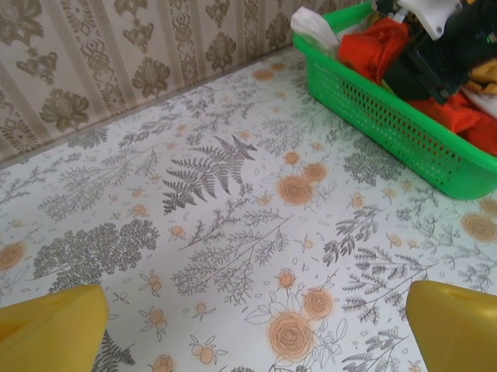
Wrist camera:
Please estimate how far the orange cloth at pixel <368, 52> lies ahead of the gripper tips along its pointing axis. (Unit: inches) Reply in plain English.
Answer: The remaining forward travel before the fingers are even with the orange cloth at pixel <368, 52> is 13.5 inches.
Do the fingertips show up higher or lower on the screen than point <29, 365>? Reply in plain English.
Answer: In the image, the fingertips appear higher than point <29, 365>.
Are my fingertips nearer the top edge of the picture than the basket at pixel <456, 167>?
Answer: No.
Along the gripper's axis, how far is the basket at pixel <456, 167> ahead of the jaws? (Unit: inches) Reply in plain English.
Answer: Along the gripper's pointing direction, the basket lies ahead of the fingertips by 9.6 inches.
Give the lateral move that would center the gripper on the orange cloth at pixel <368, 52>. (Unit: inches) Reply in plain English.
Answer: With respect to the gripper tips, the lateral displacement of the orange cloth at pixel <368, 52> is 5.7 inches to the right.
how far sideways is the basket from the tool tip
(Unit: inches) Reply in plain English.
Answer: To line the gripper up with the basket, it needs to move 9.0 inches to the right.
